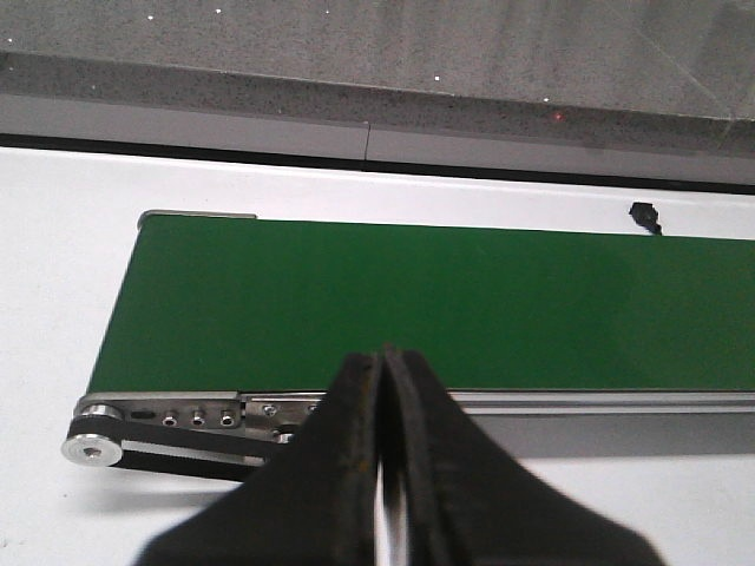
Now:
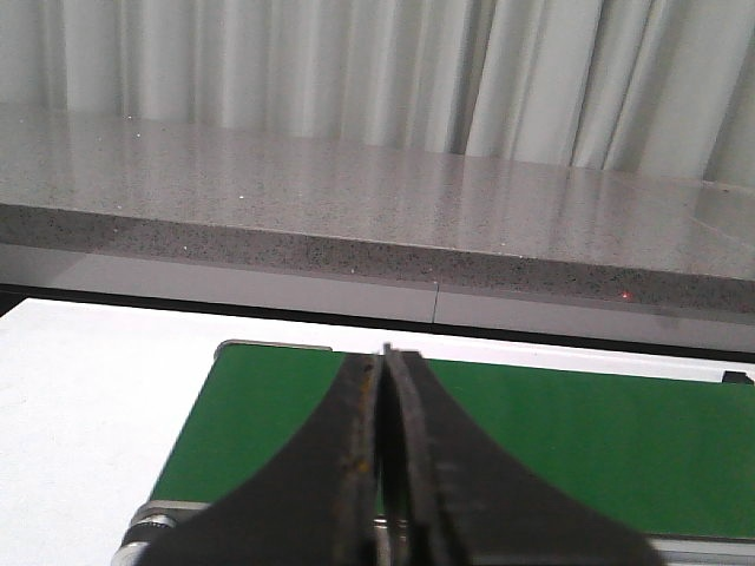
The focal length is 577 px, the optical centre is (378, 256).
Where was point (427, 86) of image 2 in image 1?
out of view
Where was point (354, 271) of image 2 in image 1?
[281, 111]
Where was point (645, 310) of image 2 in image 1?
[570, 145]
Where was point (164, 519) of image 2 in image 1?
[106, 409]
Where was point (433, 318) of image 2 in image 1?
[364, 156]
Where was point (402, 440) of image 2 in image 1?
on the gripper
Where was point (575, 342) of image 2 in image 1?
[501, 175]
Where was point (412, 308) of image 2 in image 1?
[343, 146]
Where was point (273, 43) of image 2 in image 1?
out of view
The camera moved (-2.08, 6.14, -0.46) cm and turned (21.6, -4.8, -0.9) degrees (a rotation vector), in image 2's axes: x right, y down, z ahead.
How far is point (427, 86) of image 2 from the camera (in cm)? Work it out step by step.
In image 1: out of view, so can't triangulate
Depth ~ 110.4 cm
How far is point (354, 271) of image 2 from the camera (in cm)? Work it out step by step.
In image 1: (281, 111)
Lens distortion: small
Without the rotation = (281, 111) rotated by (-21.6, 4.8, 0.9) degrees = (333, 331)
Disparity in y = 331 - 271 = 60 px
Pixels from centre = 331 - 256 = 75 px
Depth = (focal length * move down - pixels from centre * move ahead) / disparity = (577 * 6.14 - 75 * (-0.46)) / 60 = (3542.78 - (-34.5)) / 60 = 3577.28 / 60 = 59.6 cm
